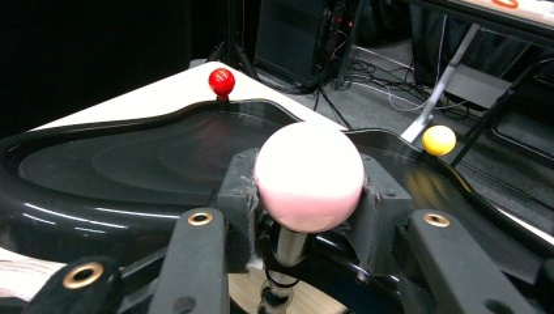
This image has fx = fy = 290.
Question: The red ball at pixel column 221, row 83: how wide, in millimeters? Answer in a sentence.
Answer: Width-wise, the red ball at pixel column 221, row 83 comes in at 28 millimetres.

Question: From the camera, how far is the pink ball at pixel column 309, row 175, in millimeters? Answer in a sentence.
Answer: Seen from the camera, the pink ball at pixel column 309, row 175 lies at a depth of 83 millimetres.

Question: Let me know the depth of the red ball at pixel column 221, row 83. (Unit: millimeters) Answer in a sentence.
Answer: The camera depth at the red ball at pixel column 221, row 83 is 322 millimetres.

